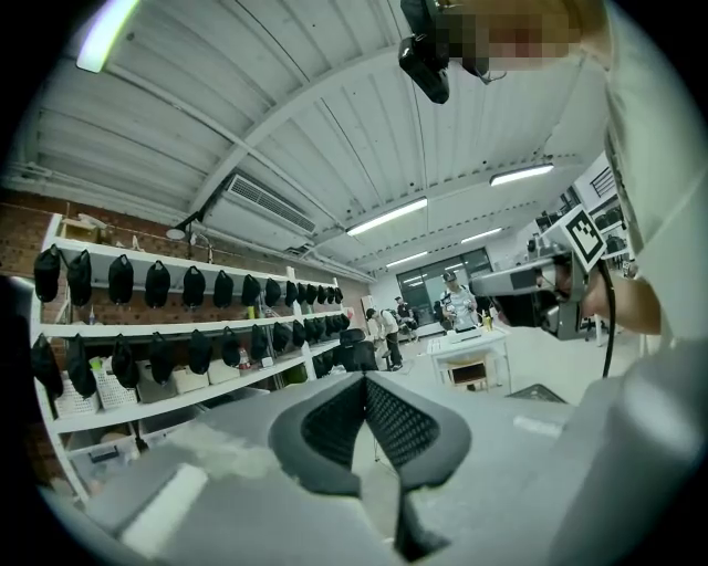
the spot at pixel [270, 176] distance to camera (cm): 142.9
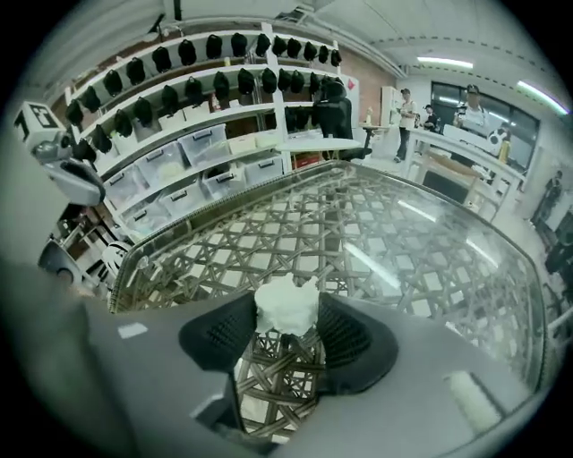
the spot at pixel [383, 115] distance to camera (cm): 242.6
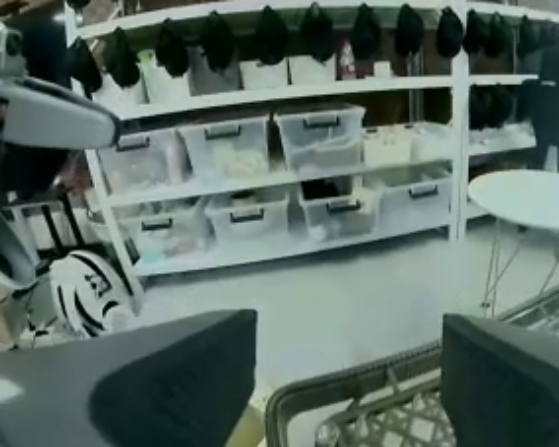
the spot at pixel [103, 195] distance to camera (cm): 154.2
